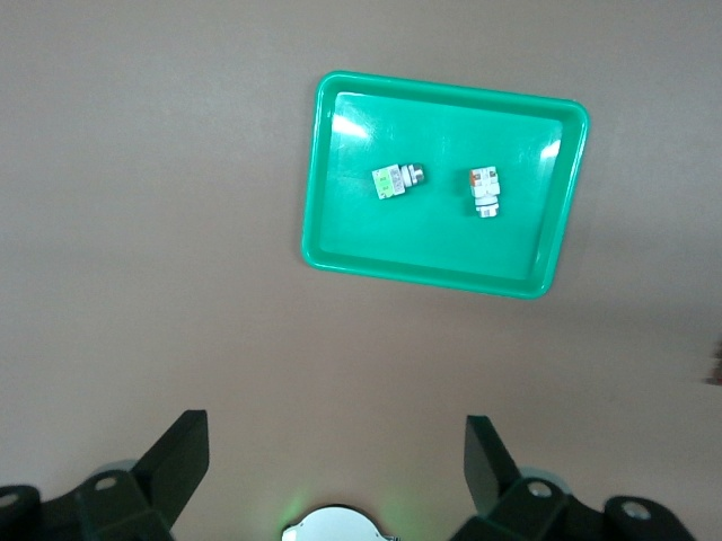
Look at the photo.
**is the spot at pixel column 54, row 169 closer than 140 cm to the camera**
yes

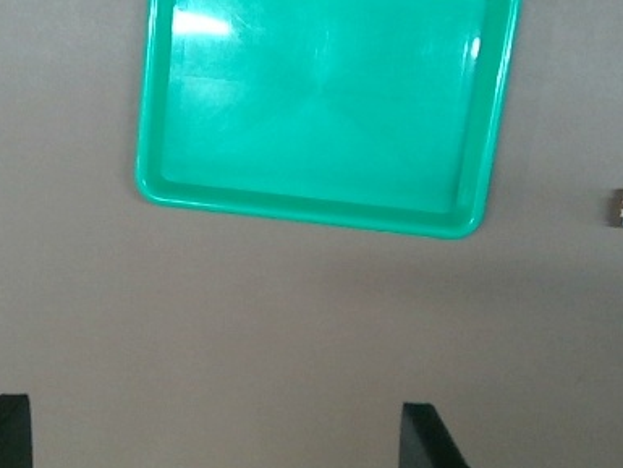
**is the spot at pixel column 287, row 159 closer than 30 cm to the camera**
no

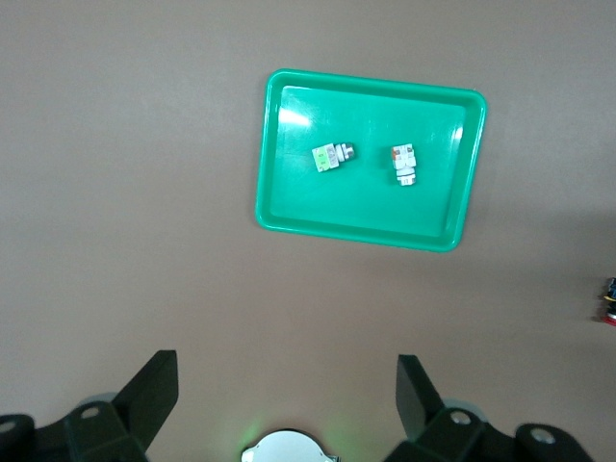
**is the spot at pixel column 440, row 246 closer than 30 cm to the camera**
no

